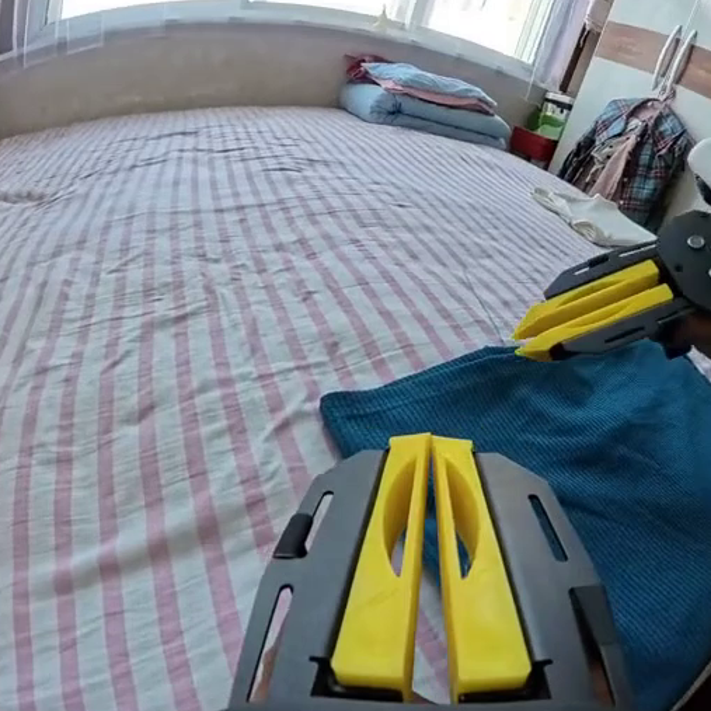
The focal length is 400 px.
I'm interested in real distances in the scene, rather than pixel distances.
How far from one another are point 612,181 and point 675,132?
0.54 meters

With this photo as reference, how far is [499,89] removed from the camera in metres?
2.61

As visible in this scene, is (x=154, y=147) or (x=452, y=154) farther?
(x=452, y=154)

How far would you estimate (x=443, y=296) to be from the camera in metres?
0.69

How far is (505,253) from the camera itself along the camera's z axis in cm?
91.9

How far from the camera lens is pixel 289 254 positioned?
2.479ft

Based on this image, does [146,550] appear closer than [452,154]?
Yes

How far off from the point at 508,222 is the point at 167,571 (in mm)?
1174

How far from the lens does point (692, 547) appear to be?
1.024 ft

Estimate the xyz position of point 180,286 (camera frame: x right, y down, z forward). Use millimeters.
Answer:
(-291, -121, 635)

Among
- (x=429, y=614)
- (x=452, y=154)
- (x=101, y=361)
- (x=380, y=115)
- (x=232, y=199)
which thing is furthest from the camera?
(x=380, y=115)

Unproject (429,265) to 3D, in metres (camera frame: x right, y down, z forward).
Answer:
(0.145, -0.183, 0.783)

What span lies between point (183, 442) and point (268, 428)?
0.316 ft

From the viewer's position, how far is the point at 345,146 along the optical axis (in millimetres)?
1450

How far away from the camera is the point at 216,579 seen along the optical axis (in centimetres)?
30.1

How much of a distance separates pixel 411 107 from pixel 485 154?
53.0cm

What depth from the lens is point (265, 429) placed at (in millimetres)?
433

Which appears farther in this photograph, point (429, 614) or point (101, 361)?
point (101, 361)

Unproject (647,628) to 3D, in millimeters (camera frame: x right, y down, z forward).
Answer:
(275, 252, 243)

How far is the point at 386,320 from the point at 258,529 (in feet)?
1.21

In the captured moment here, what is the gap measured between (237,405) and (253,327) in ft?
0.51

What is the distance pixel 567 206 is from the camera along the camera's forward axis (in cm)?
127.8

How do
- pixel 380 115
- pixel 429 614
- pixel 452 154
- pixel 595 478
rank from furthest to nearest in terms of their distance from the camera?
pixel 380 115 → pixel 452 154 → pixel 595 478 → pixel 429 614
